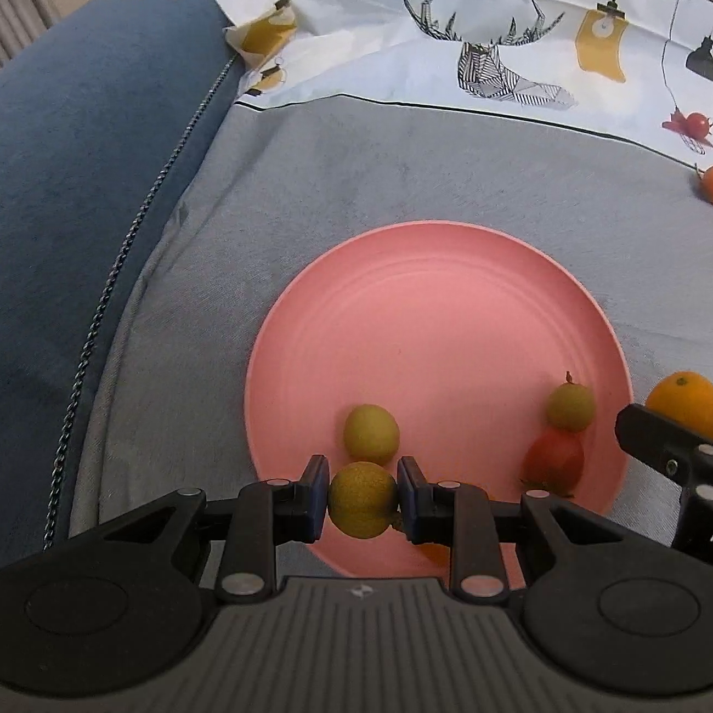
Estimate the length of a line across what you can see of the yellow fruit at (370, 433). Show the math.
True size ≈ 2.7 cm
Endpoints: (343, 429), (399, 439)
Apparent size = √((399 − 343)² + (439 − 429)²) = 57 px
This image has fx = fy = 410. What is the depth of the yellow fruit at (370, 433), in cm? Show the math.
Depth = focal length × true size / apparent size = 410 × 2.7 / 57 = 19.4 cm
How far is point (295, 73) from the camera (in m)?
0.336
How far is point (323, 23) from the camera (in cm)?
34.2
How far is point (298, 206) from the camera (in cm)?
26.2
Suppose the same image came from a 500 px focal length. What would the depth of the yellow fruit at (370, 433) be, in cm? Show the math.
Depth = focal length × true size / apparent size = 500 × 2.7 / 57 = 23.7 cm
